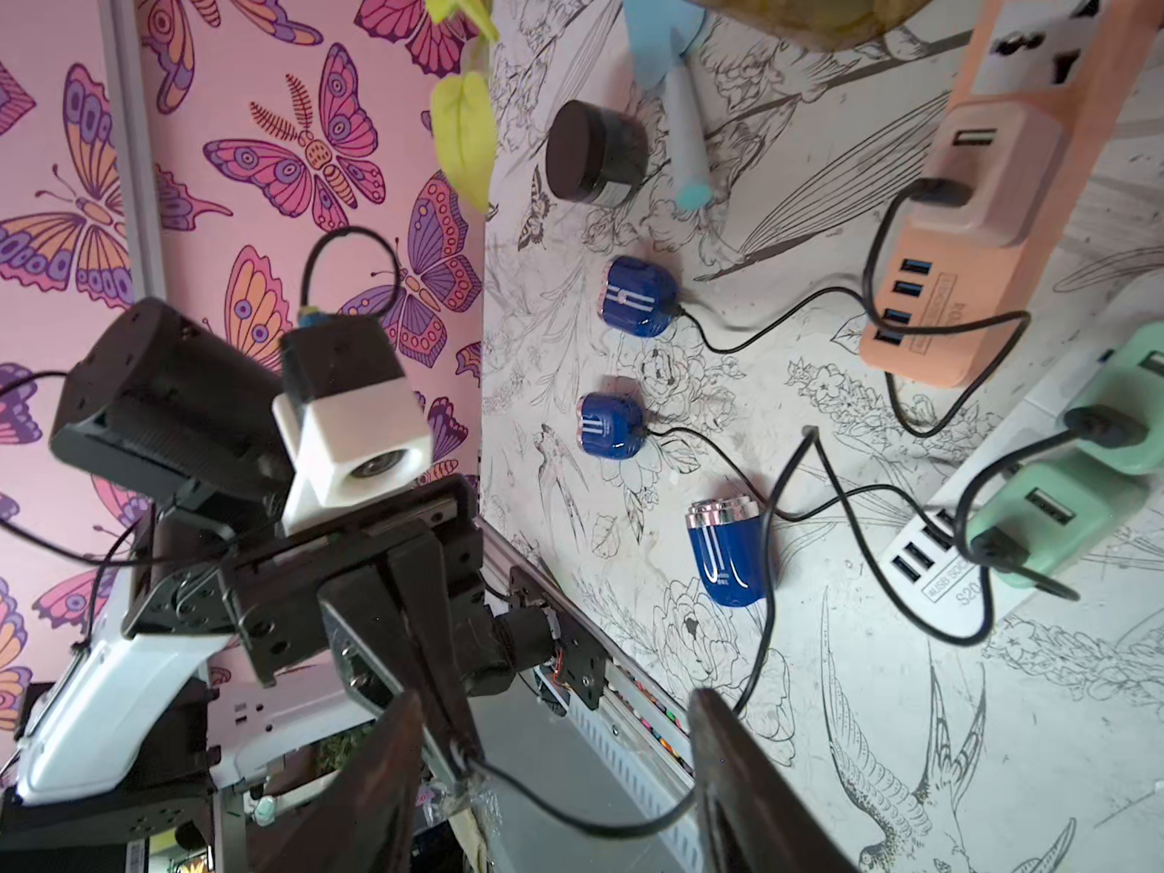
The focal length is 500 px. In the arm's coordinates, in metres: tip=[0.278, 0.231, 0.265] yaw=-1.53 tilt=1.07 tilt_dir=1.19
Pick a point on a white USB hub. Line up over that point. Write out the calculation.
White USB hub: at (932, 554)
Spot straight below the gripper: (1040, 530)
Gap right in the image: about -0.029 m
Gap up in the image: about -0.014 m
Image right, in the arm's axes = (cos(yaw), sin(yaw)) = (cos(-1.53), sin(-1.53)) = (0.041, -0.999)
Image up, in the arm's axes = (-sin(yaw), cos(yaw)) = (0.999, 0.041)
Move = gap right * image right + gap up * image up = -0.029 * (0.041, -0.999) + (-0.014) * (0.999, 0.041) = (-0.015, 0.028) m
Target = tip + move = (0.278, 0.231) + (-0.015, 0.028) = (0.263, 0.259) m
Distance to move = sqrt((-0.015)^2 + 0.028^2) = 0.032 m
Lined up before the move (within 0.02 m)? 0.032 >= 0.02, so no
